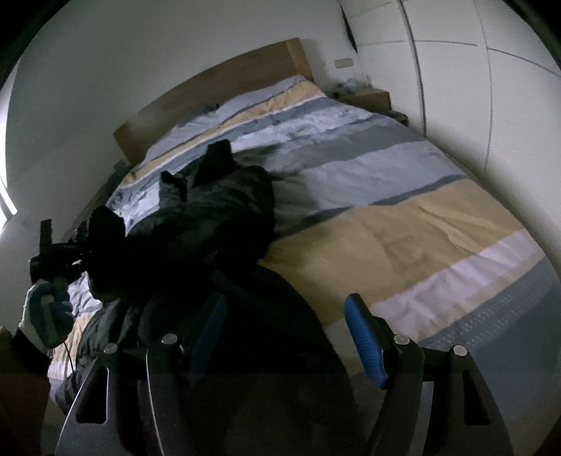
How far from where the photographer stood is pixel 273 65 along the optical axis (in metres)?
1.329

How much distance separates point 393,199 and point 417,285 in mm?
179

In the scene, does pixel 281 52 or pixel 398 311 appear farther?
pixel 281 52

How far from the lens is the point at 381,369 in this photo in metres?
0.062

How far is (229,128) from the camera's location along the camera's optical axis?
1.226 meters

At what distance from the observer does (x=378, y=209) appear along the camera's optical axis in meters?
0.355

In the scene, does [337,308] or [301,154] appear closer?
[337,308]

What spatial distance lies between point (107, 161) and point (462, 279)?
102.53 inches

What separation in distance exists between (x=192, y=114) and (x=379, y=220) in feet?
5.731

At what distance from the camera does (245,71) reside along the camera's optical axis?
1333 millimetres

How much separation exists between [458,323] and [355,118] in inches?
29.39

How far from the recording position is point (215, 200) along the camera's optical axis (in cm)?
38.7

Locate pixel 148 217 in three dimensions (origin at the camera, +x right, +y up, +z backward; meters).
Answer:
(-0.429, 0.063, -0.572)

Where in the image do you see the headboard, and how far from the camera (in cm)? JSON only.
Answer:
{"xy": [210, 94], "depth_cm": 141.5}

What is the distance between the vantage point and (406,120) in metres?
1.241

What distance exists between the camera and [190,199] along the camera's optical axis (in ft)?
1.867

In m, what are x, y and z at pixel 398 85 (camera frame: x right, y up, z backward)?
(0.823, 1.119, -1.126)

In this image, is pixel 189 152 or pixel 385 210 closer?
pixel 385 210
